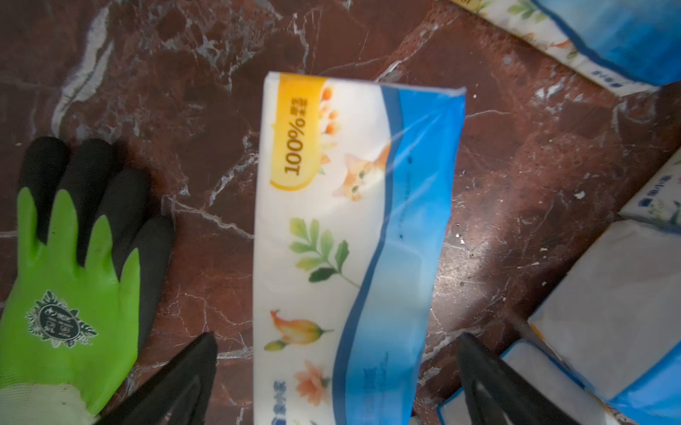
In the pointing direction, the distance still to close between the jaws and the green glove near (x=66, y=294) is 2.4 inches.
Measured at the fingertips, my distance to the tissue pack near (x=350, y=239) is 1.7 inches.
To reach the green glove near (x=66, y=294), the hand has to go left.
